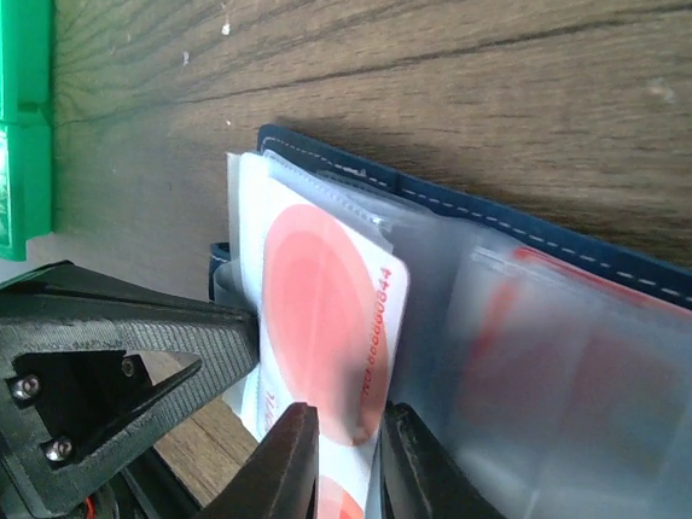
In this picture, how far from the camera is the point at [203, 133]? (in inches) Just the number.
6.9
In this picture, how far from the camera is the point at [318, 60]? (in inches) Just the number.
4.8
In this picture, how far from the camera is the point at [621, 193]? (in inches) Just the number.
2.8
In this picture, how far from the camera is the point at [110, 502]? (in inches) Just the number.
12.2
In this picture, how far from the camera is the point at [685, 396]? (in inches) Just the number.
2.5
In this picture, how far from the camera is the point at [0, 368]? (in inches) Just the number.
4.9
